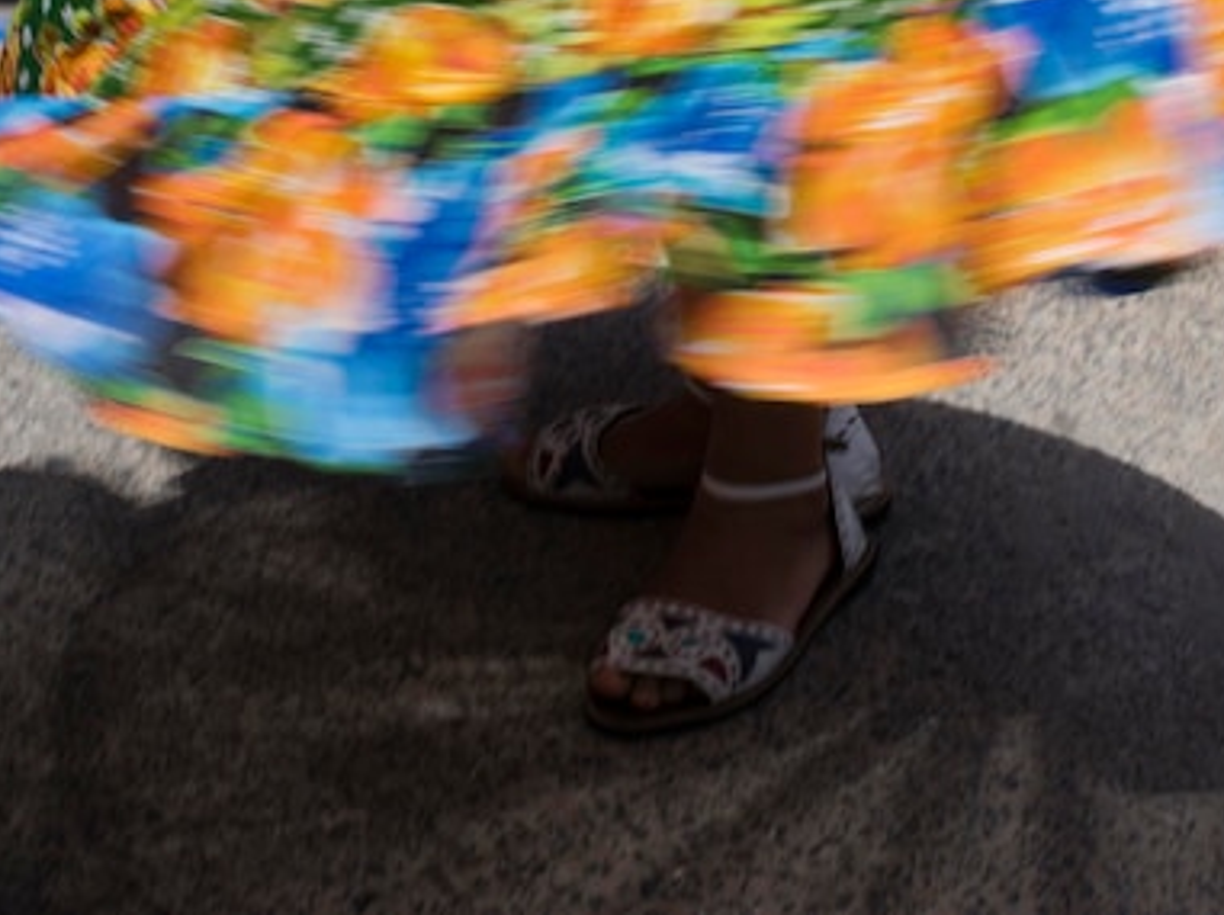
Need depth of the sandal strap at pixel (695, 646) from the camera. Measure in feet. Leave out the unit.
5.9
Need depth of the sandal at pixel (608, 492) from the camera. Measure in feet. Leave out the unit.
6.3
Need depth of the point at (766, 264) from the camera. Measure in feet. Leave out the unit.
4.2
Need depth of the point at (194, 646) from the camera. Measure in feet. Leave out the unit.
6.0
